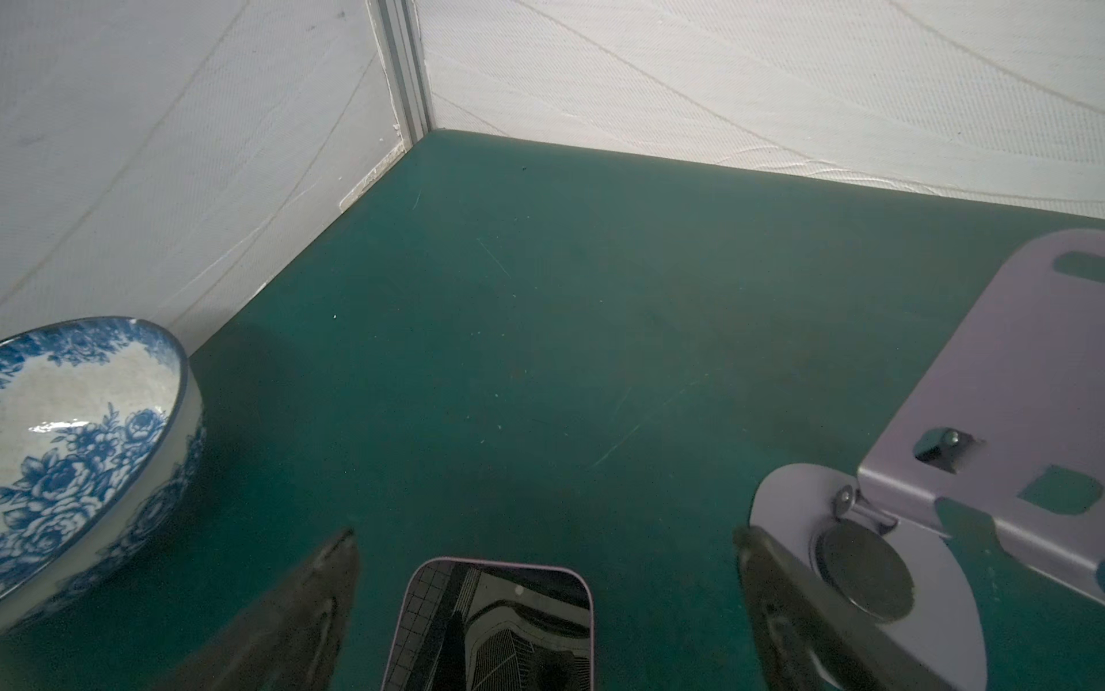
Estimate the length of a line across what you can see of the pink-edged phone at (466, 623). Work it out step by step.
True size ≈ 7.4 cm
Edges: (397, 623), (594, 623)
Apparent size = 594 − 397 = 197 px
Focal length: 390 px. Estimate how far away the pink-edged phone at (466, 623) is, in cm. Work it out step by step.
Depth = focal length × true size ÷ apparent size = 390 × 7.4 ÷ 197 = 14.6 cm
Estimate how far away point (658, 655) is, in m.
0.14
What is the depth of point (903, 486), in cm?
12.2
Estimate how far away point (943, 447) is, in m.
0.12
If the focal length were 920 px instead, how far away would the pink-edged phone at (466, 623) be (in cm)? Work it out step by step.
Depth = focal length × true size ÷ apparent size = 920 × 7.4 ÷ 197 = 34.6 cm
